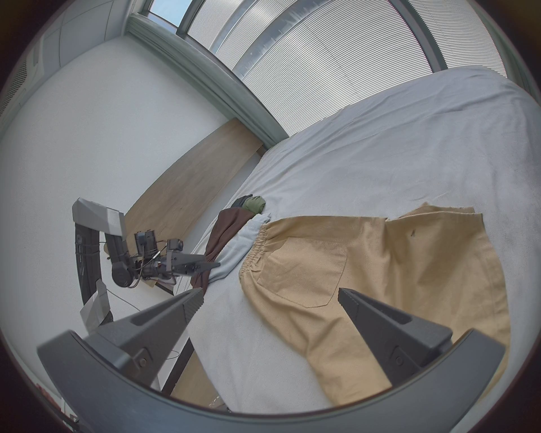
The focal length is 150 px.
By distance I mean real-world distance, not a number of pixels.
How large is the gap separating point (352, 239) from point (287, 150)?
0.835 metres

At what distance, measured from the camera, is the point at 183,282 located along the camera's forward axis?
67.6 cm

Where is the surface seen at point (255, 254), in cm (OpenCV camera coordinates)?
(-3.3, 8.8, 33.1)

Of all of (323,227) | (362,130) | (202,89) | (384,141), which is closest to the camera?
(323,227)

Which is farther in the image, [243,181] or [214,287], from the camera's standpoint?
[243,181]

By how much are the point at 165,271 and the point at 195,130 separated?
121.9 cm

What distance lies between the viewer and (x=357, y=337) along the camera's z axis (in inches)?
5.10

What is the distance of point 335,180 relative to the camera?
0.373 metres

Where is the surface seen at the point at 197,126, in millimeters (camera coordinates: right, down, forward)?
(-624, -774, 1061)

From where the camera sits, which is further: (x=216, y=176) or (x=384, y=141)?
(x=216, y=176)

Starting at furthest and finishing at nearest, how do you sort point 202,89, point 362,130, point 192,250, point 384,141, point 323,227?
point 202,89
point 192,250
point 362,130
point 384,141
point 323,227

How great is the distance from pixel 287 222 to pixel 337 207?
118 mm

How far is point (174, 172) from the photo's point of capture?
2.868ft

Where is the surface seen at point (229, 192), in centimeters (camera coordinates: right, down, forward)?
(-31.9, -19.0, 112.2)

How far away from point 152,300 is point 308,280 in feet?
3.271

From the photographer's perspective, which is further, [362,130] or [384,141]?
[362,130]

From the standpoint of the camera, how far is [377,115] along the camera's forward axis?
43.5 cm

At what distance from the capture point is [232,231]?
528mm

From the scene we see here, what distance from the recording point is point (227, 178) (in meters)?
1.113

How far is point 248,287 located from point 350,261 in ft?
0.639

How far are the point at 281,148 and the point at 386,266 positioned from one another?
110.8 cm

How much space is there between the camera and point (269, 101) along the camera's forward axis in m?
1.107

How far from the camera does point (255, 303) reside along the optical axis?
0.245 m
